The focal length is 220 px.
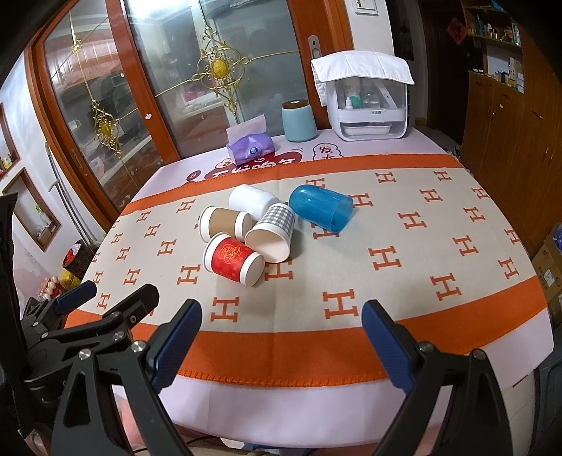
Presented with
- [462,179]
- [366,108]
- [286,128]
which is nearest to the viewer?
[462,179]

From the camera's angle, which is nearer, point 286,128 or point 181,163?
point 286,128

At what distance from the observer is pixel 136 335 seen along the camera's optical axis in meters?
0.302

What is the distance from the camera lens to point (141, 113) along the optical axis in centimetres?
65.4

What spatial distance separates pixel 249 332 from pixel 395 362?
0.246 meters

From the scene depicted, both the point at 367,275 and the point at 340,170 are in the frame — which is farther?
the point at 340,170

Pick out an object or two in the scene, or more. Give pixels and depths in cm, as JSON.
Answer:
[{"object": "white cup", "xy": [250, 201], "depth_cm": 40.7}, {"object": "brown-sleeved cup", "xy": [225, 223], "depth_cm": 37.4}, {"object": "red paper cup", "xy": [234, 259], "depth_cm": 30.8}, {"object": "blue plastic cup", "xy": [321, 208], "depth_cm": 35.2}, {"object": "checked cup", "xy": [272, 232], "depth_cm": 31.4}]

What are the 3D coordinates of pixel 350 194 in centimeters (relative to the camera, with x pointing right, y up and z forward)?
(14.7, 10.0, 43.9)

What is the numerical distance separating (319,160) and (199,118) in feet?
1.830

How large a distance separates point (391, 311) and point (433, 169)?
0.435 meters

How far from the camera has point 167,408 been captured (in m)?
0.211

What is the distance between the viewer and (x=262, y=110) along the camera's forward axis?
2.413 ft

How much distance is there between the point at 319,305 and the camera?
0.292 meters

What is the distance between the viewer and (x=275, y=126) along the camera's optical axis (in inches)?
30.96

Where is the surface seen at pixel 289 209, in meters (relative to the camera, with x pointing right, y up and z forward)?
(0.013, 0.057, 0.375)

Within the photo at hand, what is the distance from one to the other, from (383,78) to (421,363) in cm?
66.8

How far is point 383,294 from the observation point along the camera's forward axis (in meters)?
0.280

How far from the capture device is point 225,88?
65.0 centimetres
